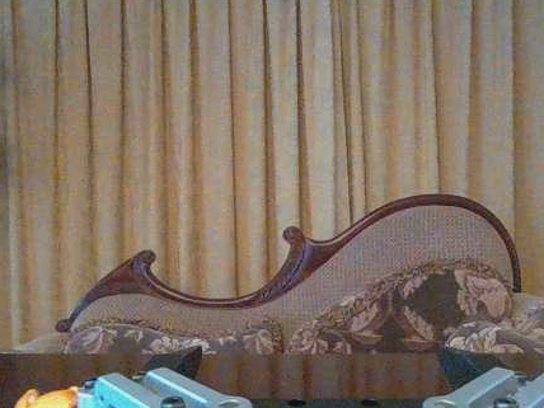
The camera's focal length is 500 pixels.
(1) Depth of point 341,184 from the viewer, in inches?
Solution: Approximately 92.2in
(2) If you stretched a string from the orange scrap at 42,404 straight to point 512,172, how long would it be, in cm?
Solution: Approximately 229.1cm
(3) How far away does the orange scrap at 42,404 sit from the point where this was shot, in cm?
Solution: Approximately 43.3cm
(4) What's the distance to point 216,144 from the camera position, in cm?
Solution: Approximately 242.5cm
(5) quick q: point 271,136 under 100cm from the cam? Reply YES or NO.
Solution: NO
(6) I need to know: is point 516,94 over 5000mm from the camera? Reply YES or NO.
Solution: NO
